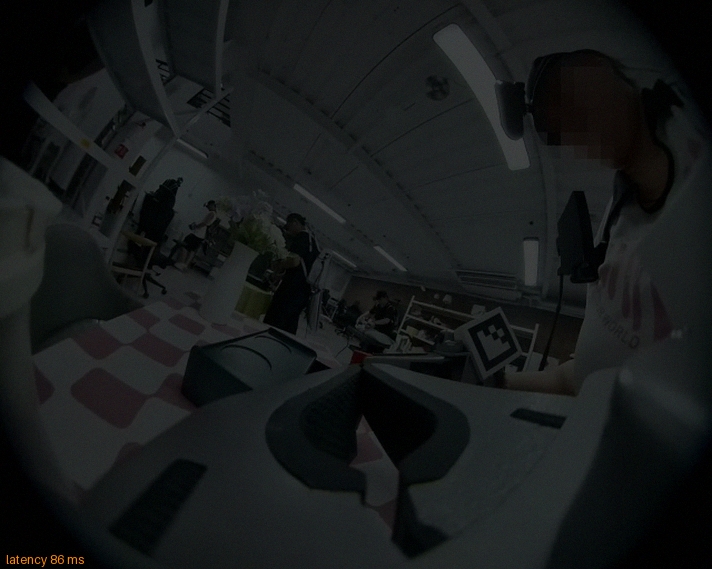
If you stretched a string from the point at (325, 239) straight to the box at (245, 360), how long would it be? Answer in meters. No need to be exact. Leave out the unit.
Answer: 5.1
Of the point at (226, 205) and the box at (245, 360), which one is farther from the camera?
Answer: point at (226, 205)
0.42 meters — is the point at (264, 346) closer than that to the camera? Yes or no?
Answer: Yes
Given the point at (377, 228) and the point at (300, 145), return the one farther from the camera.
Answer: point at (377, 228)
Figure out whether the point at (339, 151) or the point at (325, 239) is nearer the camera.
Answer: point at (339, 151)
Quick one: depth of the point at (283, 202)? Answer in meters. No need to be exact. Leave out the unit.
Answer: 4.4
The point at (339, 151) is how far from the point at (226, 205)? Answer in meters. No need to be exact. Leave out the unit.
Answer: 2.5
